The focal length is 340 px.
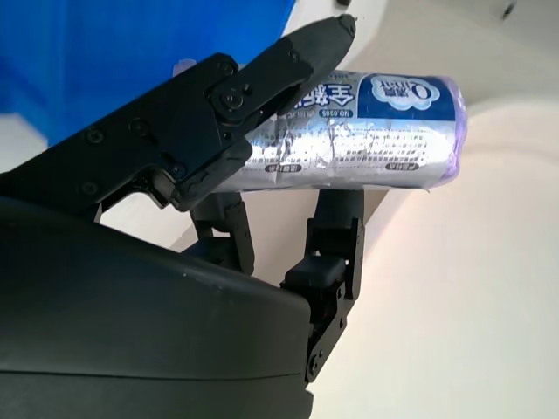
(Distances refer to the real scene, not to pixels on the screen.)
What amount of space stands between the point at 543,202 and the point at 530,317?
20.2cm

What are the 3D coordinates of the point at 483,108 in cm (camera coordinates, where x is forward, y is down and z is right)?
(59.4, -17.8, 34.3)

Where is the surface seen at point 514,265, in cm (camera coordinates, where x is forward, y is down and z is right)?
(58.8, 9.6, 39.4)

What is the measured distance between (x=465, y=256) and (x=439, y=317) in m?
0.115

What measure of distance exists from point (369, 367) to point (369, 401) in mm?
54

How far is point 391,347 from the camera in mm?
577

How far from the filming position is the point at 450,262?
59.3 cm

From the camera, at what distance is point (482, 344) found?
0.570m

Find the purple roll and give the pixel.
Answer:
[367,140]

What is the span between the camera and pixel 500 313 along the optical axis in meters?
0.576

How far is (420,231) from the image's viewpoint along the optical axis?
1.978 feet

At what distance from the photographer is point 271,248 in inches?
26.91

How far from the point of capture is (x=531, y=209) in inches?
23.69

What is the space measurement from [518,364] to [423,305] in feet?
0.581

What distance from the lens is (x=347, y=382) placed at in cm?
57.3
